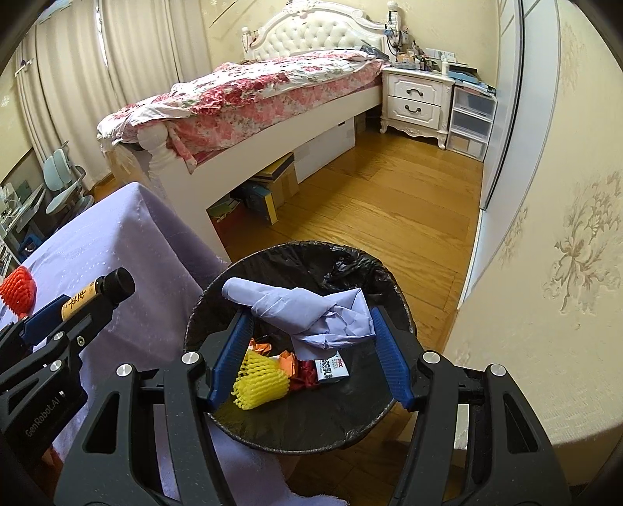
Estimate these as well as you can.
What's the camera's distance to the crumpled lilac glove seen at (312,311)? 10.6 cm, roughly.
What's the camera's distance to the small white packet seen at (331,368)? 27.6 cm, roughly.
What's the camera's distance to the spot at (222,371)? 7.2 cm, roughly.
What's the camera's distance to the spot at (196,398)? 5.7 cm, roughly.
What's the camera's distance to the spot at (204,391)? 6.0 cm, roughly.
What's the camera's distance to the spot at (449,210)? 103.2 cm, roughly.
